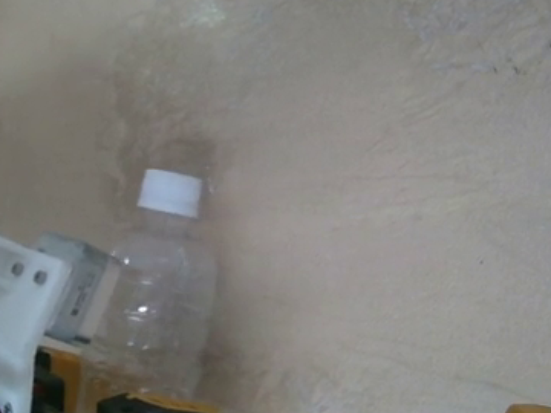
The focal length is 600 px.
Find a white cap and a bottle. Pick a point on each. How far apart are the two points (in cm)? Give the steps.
White cap: pixel (167, 191), depth ~ 30.0 cm
Bottle: pixel (147, 344), depth ~ 30.7 cm
Difference in the image plane ~ 7.8 cm
Depth difference = 30.7 - 30.0 = 0.7 cm
Total distance = sqrt(difference in the image plane**2 + depth difference**2) = sqrt(7.8**2 + 0.7**2) = 7.8 cm
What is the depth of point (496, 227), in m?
0.256
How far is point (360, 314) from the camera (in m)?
0.286
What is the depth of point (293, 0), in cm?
32.2
